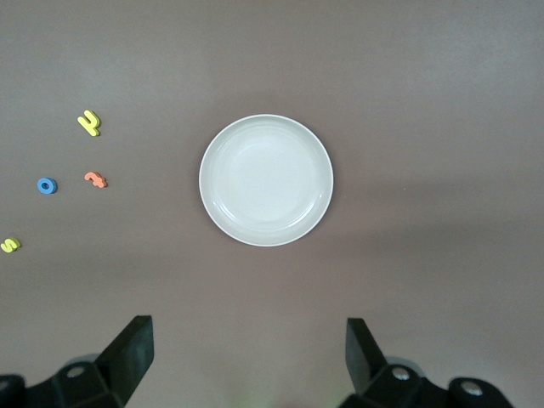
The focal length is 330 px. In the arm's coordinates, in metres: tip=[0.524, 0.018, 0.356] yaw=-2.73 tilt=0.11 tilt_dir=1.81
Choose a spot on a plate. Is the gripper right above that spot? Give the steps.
Plate: at (265, 180)
Spot straight below the gripper: (268, 192)
Gap right in the image ≈ -0.005 m
Gap up in the image ≈ 0.019 m
Image right, in the arm's axes = (cos(yaw), sin(yaw)) = (cos(-2.73), sin(-2.73)) = (-0.916, -0.400)
Image up, in the arm's axes = (-sin(yaw), cos(yaw)) = (0.400, -0.916)
Move = gap right × image right + gap up × image up = -0.005 × (-0.916, -0.400) + 0.019 × (0.400, -0.916) = (0.012, -0.015) m
New position = tip + move = (0.524, 0.018) + (0.012, -0.015) = (0.536, 0.003) m
Distance to move = √(0.012² + (-0.015)²) = 0.019 m
Lined up (within 0.02 m)? 0.019 < 0.02, so yes
